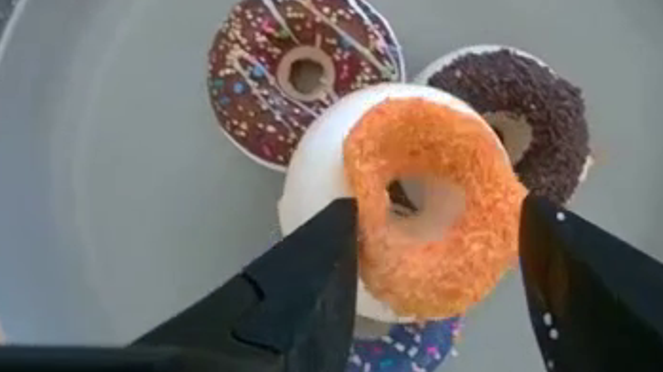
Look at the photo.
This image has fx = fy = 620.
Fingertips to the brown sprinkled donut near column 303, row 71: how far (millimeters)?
About 57 mm.

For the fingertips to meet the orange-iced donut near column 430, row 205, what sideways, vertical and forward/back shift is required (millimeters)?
Move the gripper 2 mm to the right, 0 mm up and 7 mm forward.

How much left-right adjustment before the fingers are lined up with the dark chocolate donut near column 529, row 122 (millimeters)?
About 30 mm to the right.

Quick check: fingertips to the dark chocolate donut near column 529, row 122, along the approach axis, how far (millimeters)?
About 43 mm, forward only.

